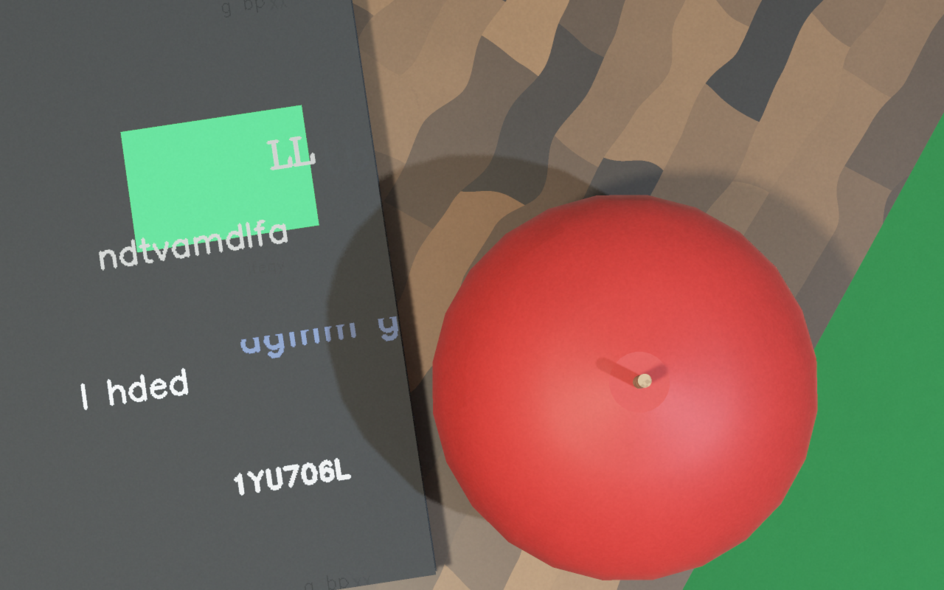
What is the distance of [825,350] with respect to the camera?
130.0 centimetres

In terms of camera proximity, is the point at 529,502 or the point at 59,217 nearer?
the point at 529,502

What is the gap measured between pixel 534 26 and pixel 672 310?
10.3 centimetres

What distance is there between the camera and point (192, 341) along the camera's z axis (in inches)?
15.73

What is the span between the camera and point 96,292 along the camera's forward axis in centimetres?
40.0

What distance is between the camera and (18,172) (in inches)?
15.84

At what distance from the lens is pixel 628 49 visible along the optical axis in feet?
1.36

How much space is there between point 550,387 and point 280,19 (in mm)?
118

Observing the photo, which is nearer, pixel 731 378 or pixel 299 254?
pixel 731 378

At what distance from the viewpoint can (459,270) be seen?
16.21 inches

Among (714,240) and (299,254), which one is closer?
(714,240)

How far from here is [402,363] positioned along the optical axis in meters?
0.40

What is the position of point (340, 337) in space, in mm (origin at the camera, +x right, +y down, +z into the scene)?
(-29, 9, 400)

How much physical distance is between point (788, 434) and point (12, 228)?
17.7 centimetres

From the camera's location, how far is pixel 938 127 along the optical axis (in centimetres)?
131.2

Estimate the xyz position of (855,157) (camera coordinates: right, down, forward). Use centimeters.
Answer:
(8.8, -3.2, 41.4)

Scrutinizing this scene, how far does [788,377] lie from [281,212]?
0.12m

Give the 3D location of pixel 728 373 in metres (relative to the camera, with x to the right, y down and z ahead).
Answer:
(0.048, 0.015, 0.339)

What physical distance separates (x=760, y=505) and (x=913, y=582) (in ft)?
3.23

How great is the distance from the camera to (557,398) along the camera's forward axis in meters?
0.34

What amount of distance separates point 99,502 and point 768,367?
5.97 inches
